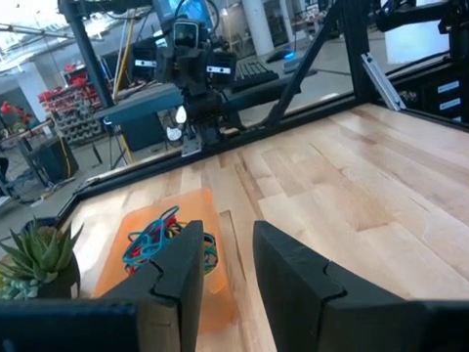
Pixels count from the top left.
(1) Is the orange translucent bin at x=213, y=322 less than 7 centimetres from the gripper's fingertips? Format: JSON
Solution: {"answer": false}
